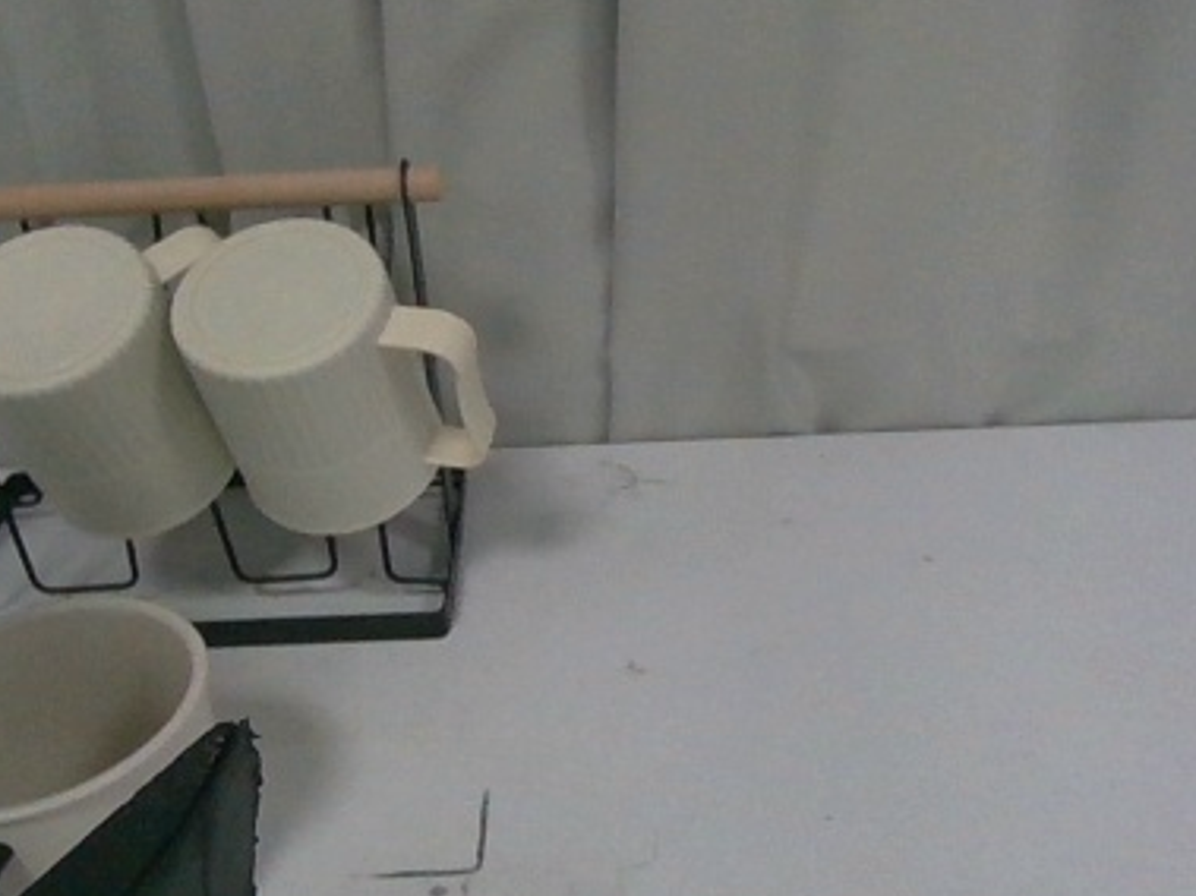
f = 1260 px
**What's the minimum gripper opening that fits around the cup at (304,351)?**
0.086m.

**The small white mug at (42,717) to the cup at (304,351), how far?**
0.147m.

